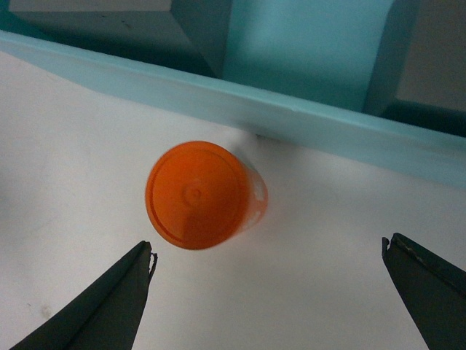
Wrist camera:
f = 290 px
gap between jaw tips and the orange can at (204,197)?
1.3 in

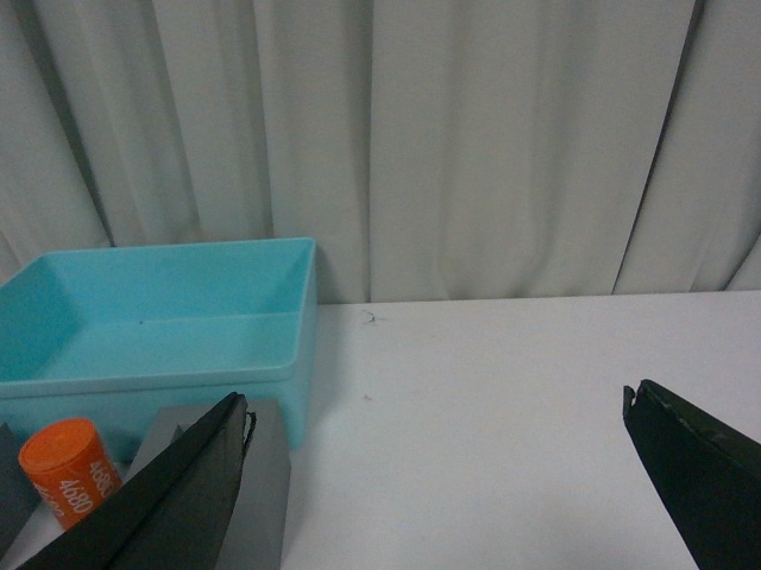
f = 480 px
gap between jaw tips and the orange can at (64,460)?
12.4 in

